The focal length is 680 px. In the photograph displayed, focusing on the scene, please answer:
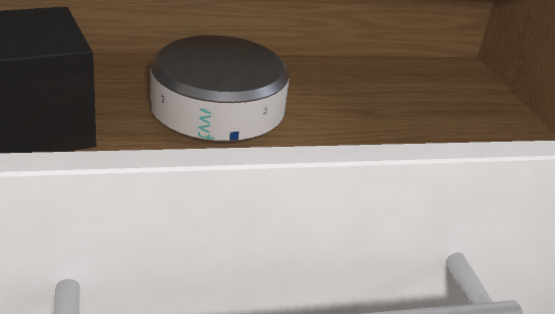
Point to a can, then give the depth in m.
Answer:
(218,89), 0.386 m

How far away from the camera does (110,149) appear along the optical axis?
0.386m

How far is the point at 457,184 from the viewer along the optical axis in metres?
0.244

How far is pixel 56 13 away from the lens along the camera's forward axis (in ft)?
1.266

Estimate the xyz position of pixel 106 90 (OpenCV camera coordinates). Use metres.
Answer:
(-0.110, -0.043, 0.441)

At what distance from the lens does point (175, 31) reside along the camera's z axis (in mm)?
486

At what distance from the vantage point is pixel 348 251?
0.252 m

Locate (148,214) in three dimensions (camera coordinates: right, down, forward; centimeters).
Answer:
(-4.2, 1.9, 22.3)

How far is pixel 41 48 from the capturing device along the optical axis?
0.349 meters

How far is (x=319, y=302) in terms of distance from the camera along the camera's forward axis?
265 mm

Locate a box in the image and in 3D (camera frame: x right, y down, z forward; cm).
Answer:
(8, 77), at (-13.4, -3.9, 34.1)

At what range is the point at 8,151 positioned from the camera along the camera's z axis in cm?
36.3
